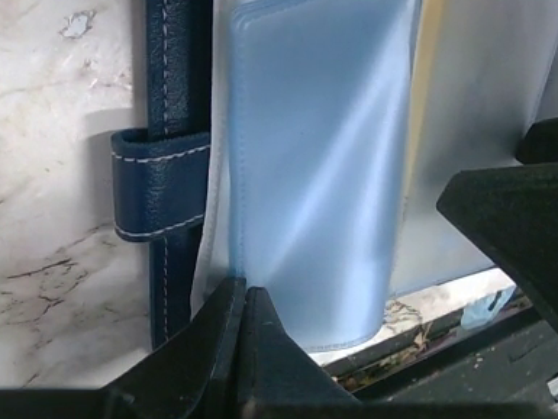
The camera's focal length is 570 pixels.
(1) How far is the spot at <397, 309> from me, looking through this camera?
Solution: 7.7 in
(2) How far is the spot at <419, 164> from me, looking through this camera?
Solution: 6.5 in
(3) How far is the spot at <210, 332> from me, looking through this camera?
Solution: 4.1 in
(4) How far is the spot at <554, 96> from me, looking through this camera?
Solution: 7.1 in
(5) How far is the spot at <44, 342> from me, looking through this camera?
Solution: 5.2 in
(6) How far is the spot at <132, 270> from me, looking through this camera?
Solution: 5.3 in
